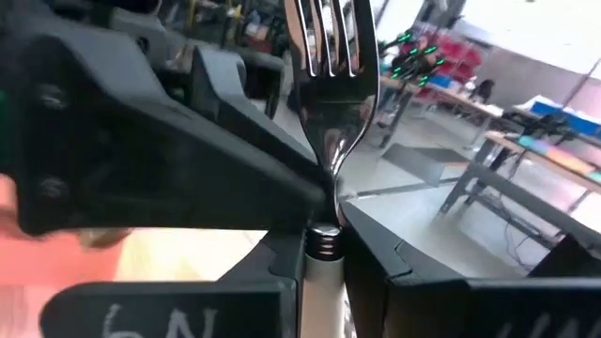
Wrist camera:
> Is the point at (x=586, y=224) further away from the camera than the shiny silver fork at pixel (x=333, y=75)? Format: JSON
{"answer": true}
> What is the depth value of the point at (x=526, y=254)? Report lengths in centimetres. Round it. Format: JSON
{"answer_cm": 250}
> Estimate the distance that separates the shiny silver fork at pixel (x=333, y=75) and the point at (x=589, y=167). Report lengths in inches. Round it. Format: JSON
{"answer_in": 121}
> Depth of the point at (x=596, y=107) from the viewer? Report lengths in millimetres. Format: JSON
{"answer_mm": 3099}
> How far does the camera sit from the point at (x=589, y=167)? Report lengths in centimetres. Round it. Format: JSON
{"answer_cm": 227}
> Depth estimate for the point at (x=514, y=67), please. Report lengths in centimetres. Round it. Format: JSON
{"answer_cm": 467}
